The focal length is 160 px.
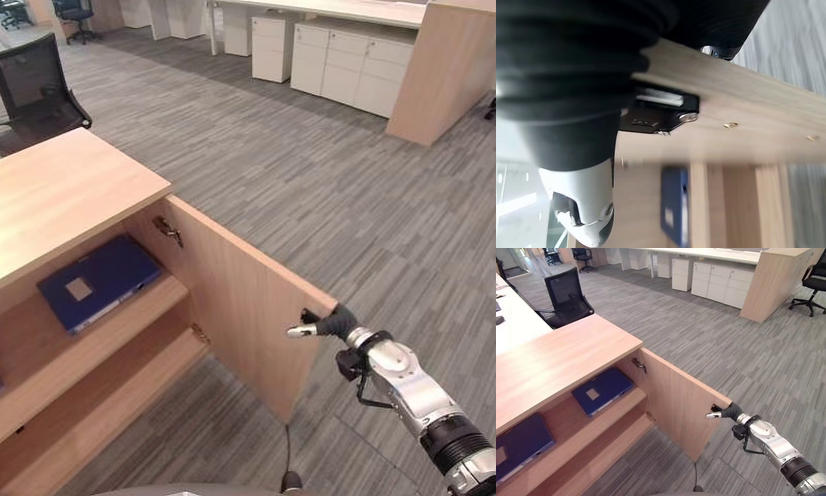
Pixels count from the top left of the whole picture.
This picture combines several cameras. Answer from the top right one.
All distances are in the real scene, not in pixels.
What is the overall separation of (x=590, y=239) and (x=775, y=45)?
1.114 meters

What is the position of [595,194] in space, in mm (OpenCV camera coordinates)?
(-24, 27, 68)

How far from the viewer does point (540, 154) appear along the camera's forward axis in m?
0.054

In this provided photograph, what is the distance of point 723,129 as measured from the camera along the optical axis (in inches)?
4.54

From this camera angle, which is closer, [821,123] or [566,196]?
[566,196]

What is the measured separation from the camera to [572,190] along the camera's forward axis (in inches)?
2.51

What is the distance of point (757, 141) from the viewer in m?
0.156

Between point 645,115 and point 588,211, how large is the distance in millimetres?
48

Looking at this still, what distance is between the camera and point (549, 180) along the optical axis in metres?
0.062

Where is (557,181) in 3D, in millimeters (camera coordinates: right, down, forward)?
(-35, 19, 61)

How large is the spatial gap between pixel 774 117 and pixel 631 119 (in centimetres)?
7.6

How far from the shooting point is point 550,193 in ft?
0.219

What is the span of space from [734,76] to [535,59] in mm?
65

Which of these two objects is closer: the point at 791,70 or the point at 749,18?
the point at 749,18

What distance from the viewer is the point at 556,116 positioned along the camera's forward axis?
1.86 inches

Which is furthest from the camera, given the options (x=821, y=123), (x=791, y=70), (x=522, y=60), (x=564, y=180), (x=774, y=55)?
(x=774, y=55)

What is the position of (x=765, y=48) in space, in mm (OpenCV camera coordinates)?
(608, -446, 880)

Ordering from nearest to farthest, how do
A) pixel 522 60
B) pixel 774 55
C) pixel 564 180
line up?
pixel 522 60 < pixel 564 180 < pixel 774 55

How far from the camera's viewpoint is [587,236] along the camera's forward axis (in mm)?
75

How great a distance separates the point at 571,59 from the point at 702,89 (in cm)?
4.5

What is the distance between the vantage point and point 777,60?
813 mm

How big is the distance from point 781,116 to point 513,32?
0.369 ft
